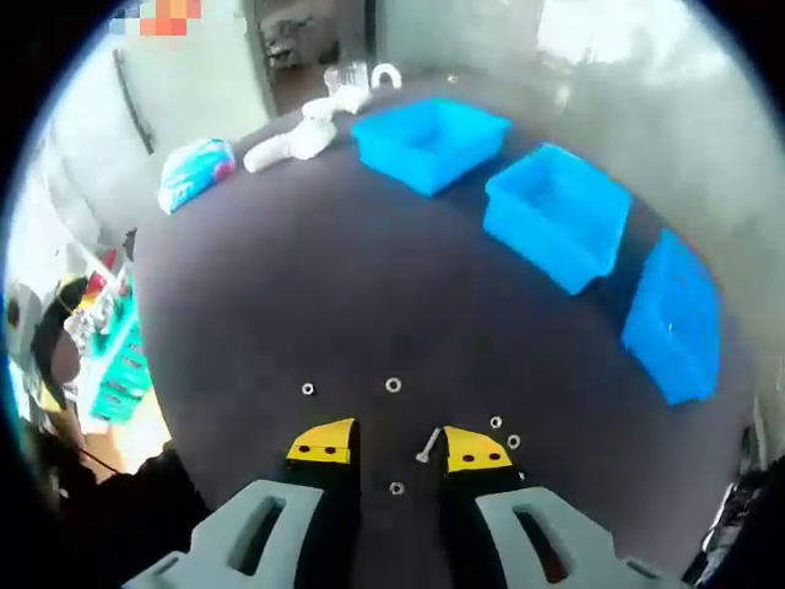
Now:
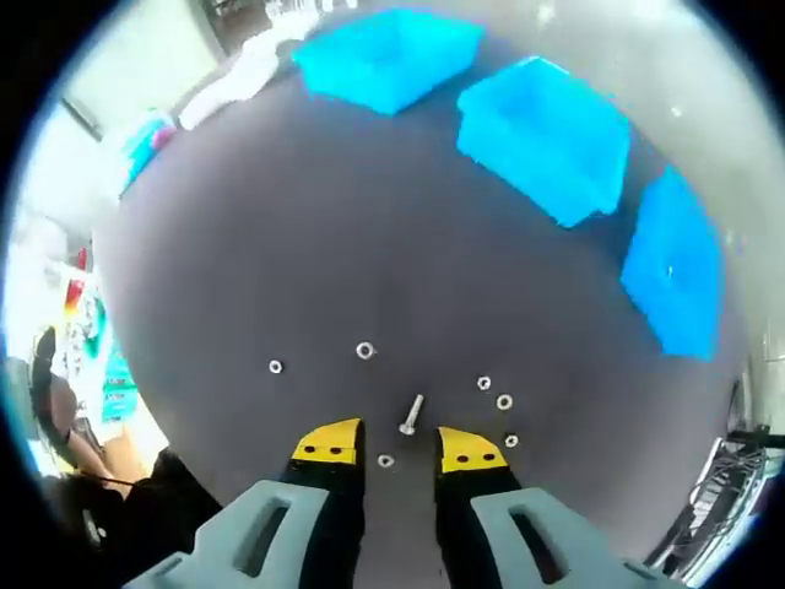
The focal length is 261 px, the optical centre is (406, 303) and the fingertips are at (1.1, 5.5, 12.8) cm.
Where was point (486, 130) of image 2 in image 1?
[508, 213]
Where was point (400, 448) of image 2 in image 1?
[412, 475]
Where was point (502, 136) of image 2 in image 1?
[519, 217]
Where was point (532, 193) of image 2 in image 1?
[544, 265]
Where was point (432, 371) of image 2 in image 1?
[449, 407]
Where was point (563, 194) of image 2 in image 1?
[568, 262]
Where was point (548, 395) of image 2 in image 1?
[554, 436]
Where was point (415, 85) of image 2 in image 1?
[449, 171]
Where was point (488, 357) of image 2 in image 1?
[500, 399]
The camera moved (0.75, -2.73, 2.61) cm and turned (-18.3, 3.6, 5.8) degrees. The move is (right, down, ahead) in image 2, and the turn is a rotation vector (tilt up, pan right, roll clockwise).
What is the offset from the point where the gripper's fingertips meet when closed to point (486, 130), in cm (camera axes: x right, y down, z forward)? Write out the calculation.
Same point in image 1: (508, 213)
Lens distortion: too large to triangulate
Estimated depth ~ 13.9 cm
Right of the camera ~ 5.3 cm
Down from the camera ~ -11.4 cm
From the fingertips = (right, down, depth) - fingertips = (5.3, -11.4, 13.9) - (1.1, 5.5, 12.8) = (4.2, -16.9, 1.1) cm
Between the fingers? no
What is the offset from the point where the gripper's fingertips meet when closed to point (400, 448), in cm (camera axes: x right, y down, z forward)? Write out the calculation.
Same point in image 1: (412, 475)
Lens distortion: too large to triangulate
Estimated depth ~ 14.1 cm
Right of the camera ~ -0.4 cm
Down from the camera ~ 8.9 cm
From the fingertips = (right, down, depth) - fingertips = (-0.4, 8.9, 14.1) - (1.1, 5.5, 12.8) = (-1.5, 3.4, 1.3) cm
Between the fingers? no
